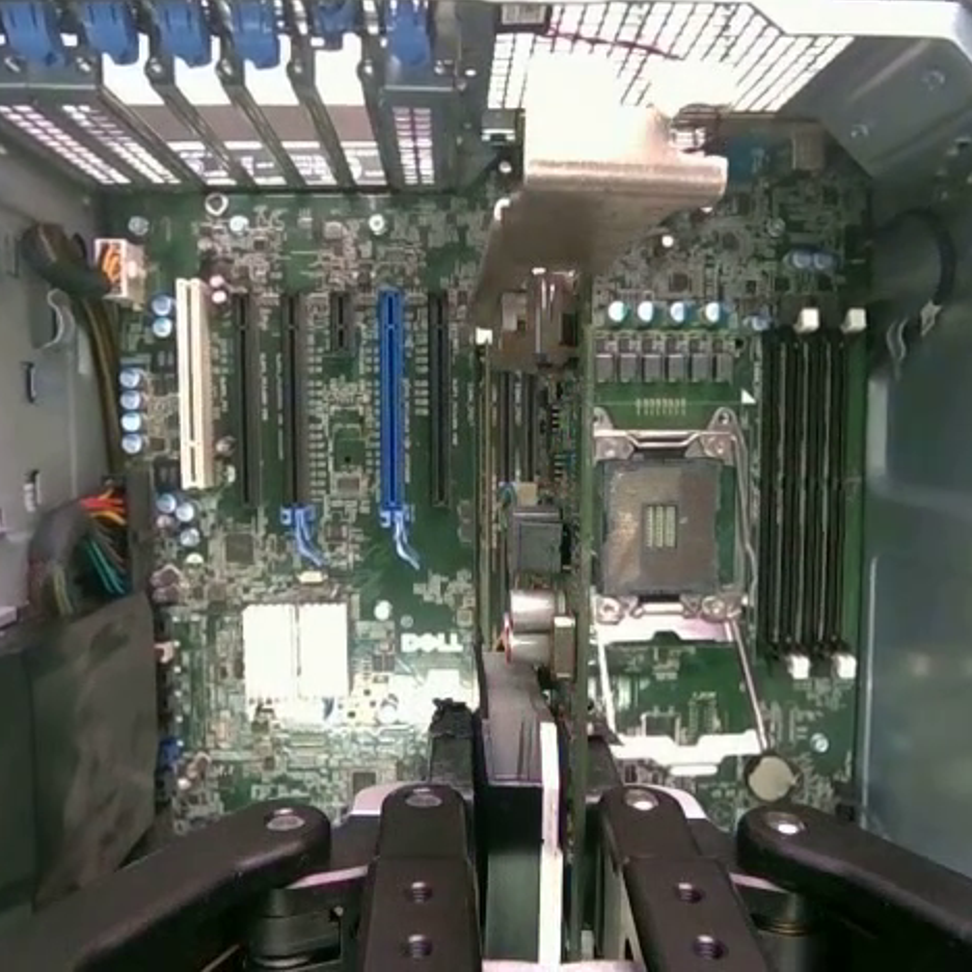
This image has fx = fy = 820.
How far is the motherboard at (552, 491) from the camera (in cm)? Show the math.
Real size ~ 30.4 cm
Edges: (157, 512), (860, 476)
Apparent size = sqrt((860 - 157)**2 + (512 - 476)**2) = 704 px
Distance = focal length * real size / apparent size = 820 * 30.4 / 704 = 35.4 cm
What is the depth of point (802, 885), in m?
0.09
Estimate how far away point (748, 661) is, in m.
0.36
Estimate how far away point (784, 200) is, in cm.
35.0
